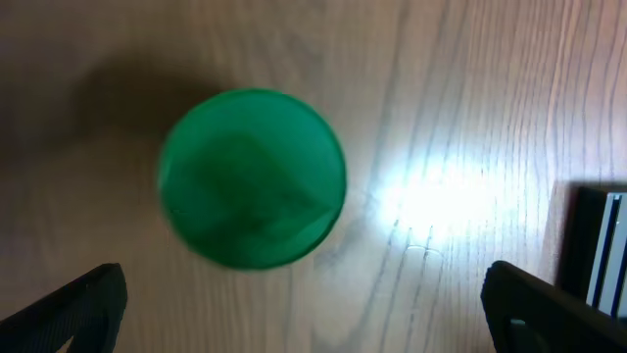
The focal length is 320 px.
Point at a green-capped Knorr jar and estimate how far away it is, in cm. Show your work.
Position in the image: (253, 168)
Opposite edges: (158, 178), (346, 178)
Apparent size = 346 - 158 = 188 px
True size ≈ 6.4 cm
Distance = focal length · true size / apparent size = 320 · 6.4 / 188 = 10.9 cm
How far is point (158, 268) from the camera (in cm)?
19.1
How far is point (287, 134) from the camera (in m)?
0.109
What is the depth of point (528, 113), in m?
0.223
